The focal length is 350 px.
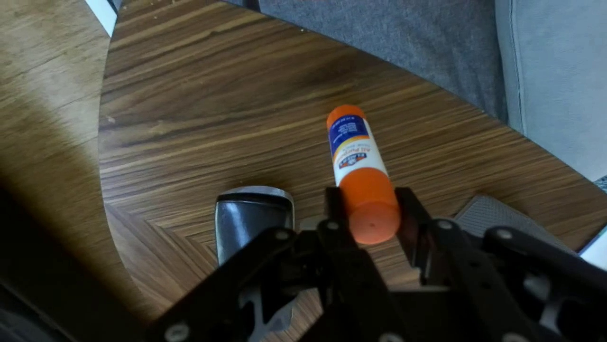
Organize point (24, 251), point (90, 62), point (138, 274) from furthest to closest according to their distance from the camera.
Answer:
point (24, 251), point (90, 62), point (138, 274)

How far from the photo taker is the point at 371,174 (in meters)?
0.164

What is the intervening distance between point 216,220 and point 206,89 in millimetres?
99

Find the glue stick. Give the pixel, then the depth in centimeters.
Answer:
(358,147), 18.5 centimeters

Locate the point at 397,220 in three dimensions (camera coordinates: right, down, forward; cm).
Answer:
(4.0, 2.1, 15.3)

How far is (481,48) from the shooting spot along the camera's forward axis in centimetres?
73.1

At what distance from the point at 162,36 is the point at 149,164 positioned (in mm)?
96

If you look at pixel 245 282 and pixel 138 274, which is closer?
pixel 245 282

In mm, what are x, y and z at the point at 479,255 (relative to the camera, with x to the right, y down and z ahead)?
(50, 24, 101)

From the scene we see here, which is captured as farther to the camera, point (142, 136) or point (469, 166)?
point (469, 166)

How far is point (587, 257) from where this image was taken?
335 mm

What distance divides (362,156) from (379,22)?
0.594 m

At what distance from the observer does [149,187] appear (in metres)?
0.274

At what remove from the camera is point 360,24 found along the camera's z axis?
0.683 metres

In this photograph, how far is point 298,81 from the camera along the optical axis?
0.235m

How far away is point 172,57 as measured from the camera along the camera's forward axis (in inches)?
8.76

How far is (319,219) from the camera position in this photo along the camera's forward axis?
295 mm

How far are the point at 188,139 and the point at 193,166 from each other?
2.3cm
